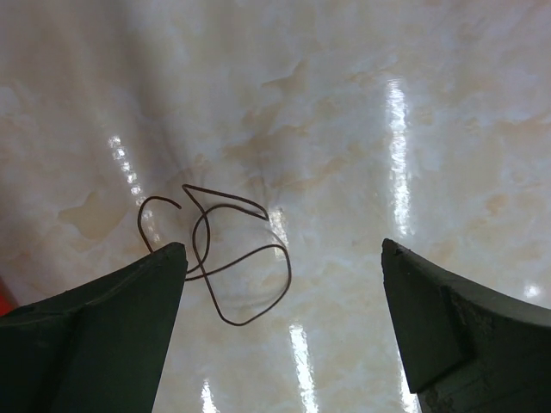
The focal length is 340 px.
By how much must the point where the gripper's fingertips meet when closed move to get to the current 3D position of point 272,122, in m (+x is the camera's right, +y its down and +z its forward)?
(-0.005, -0.069, 0.049)

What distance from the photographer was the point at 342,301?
24.1 cm

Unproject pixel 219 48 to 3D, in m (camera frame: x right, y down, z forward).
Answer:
(-0.033, -0.087, 0.184)

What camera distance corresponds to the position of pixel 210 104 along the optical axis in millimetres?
193

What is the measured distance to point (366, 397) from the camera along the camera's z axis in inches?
10.70

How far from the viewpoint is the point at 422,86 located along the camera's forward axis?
19.5cm

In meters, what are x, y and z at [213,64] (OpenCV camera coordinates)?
(-0.037, -0.080, 0.186)

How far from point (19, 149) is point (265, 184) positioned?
147mm

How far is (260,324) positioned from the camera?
24.4 cm

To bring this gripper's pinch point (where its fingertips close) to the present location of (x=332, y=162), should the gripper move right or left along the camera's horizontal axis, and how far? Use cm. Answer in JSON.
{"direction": "right", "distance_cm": 3.2}

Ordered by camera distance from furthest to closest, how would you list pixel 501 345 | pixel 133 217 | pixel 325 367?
pixel 325 367 → pixel 133 217 → pixel 501 345

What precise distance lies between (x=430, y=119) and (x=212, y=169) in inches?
5.33

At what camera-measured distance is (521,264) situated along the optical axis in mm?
237

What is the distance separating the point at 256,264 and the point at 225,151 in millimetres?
79

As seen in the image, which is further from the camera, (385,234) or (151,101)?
(385,234)

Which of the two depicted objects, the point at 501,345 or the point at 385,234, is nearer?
the point at 501,345

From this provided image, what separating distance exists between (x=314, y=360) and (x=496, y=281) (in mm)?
146

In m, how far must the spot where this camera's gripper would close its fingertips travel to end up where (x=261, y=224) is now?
0.071

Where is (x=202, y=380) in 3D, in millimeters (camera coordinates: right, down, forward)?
(-60, 135, 259)

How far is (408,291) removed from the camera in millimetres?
115

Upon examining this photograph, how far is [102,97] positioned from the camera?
18.9 centimetres

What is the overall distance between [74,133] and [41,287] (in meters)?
0.111

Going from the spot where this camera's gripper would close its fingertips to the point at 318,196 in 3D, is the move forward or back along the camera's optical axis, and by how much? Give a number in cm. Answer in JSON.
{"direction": "forward", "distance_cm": 6.5}

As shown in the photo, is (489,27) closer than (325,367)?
Yes

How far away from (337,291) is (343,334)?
38 millimetres

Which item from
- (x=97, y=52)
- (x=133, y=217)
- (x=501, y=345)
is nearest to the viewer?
(x=501, y=345)

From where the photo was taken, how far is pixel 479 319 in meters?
0.073
